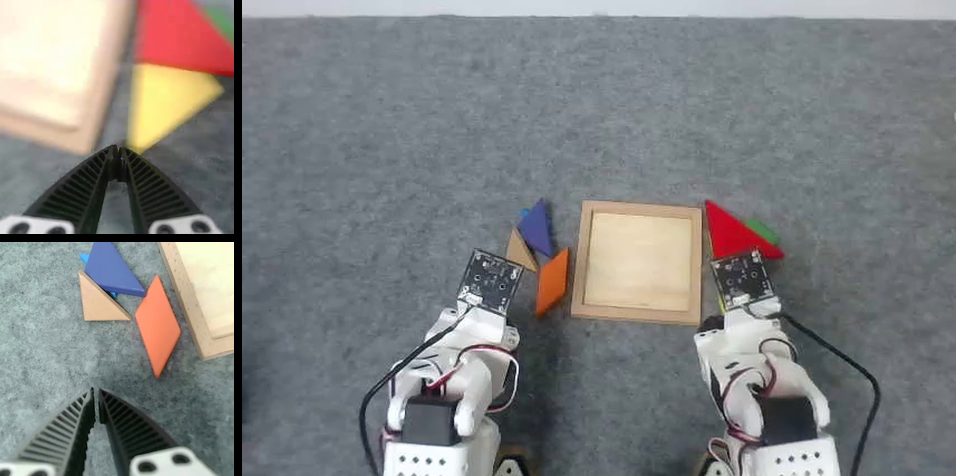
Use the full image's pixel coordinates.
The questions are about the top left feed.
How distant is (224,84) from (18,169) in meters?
0.152

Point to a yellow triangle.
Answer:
(163, 102)

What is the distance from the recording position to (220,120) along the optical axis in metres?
0.152

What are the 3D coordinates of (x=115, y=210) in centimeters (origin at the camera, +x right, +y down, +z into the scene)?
(-0.1, 5.9, 14.1)

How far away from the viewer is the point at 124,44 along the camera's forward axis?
162 millimetres

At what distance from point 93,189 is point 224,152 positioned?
98 mm

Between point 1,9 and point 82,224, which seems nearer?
point 82,224

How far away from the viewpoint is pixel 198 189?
14.3cm

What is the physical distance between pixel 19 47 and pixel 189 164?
14.4 centimetres

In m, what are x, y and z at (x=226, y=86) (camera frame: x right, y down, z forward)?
(0.079, -0.022, 0.158)

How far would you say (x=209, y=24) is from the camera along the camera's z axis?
0.507ft

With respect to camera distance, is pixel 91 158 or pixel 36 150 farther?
pixel 36 150

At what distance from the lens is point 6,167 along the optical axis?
14.5cm

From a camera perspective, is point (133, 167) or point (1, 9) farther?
point (1, 9)

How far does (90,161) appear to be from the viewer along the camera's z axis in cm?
11.2

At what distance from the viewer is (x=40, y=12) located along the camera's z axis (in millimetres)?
167

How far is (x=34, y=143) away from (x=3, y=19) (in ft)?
0.313

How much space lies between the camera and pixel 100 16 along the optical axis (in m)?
0.166
